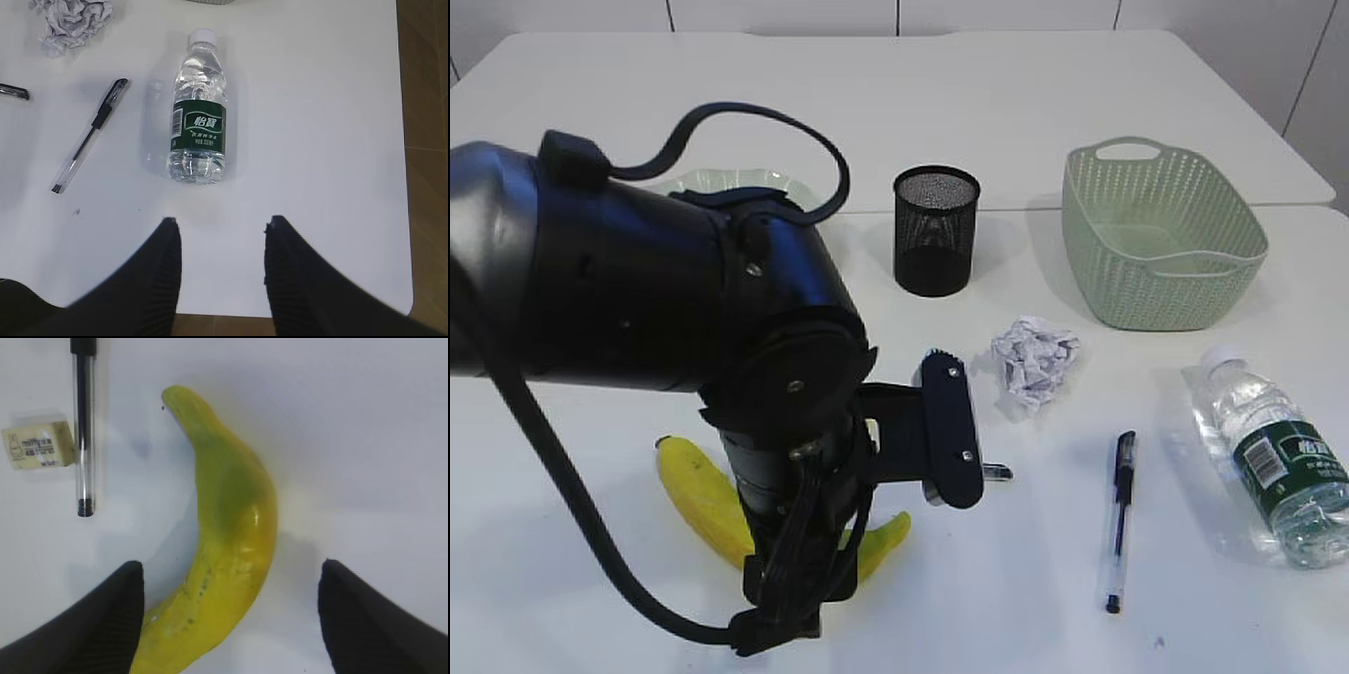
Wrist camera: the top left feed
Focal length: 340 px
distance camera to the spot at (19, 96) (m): 0.39
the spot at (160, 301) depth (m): 0.09
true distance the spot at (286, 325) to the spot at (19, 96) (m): 0.40
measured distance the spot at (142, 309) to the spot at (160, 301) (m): 0.02
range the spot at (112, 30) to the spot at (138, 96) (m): 0.09
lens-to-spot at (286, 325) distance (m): 0.09
